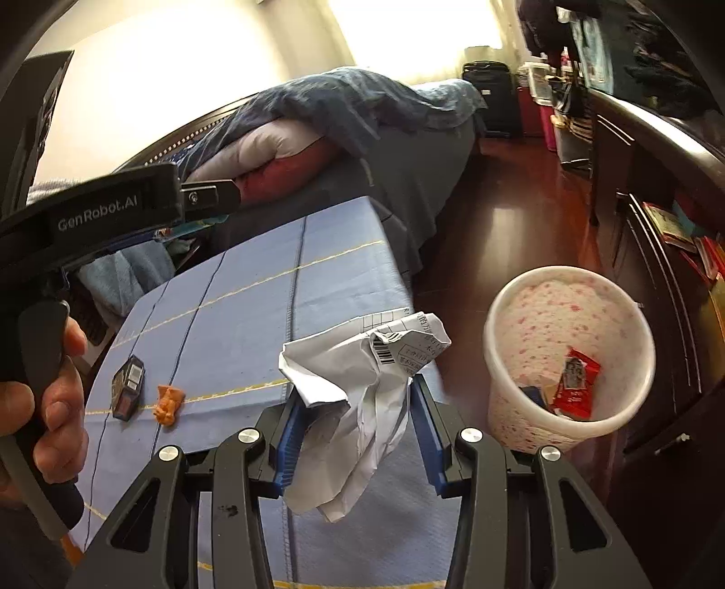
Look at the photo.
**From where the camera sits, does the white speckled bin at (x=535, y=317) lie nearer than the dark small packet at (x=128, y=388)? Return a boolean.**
false

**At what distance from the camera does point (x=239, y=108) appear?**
In this image, the depth of point (x=239, y=108) is roughly 47.3 centimeters.

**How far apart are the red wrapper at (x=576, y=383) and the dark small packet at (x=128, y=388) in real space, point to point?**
The distance separating the red wrapper at (x=576, y=383) and the dark small packet at (x=128, y=388) is roughly 63.0 centimeters.

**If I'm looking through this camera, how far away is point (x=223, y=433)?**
Point (x=223, y=433) sits 19.0 centimeters from the camera.

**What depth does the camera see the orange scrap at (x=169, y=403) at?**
In this image, the depth of the orange scrap at (x=169, y=403) is roughly 21.3 centimeters.

